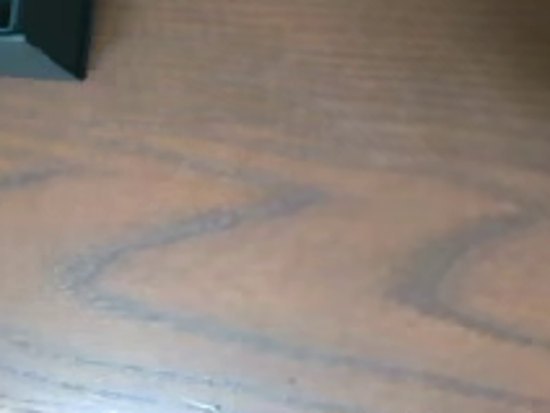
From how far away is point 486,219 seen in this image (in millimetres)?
349

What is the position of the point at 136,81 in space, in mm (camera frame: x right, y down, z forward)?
(-61, -54, 359)

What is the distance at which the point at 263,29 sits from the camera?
358 mm

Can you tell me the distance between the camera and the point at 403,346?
13.61 inches

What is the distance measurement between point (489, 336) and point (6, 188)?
0.206 m

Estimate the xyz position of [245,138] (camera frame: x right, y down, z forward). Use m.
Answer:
(-0.013, -0.029, 0.355)

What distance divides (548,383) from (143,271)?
161 millimetres

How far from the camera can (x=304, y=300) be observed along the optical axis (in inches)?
13.72

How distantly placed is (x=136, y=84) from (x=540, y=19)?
0.553 feet

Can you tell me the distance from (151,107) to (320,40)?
0.077 m

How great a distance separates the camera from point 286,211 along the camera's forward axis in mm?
352

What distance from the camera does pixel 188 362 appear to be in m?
0.348

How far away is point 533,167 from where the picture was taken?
1.148ft

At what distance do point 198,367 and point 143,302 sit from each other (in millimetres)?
34

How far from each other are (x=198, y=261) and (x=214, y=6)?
109 millimetres

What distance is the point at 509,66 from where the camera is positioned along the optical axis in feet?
1.161

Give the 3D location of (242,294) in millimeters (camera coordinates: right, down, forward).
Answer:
(-14, 35, 350)

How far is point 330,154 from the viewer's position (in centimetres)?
35.3
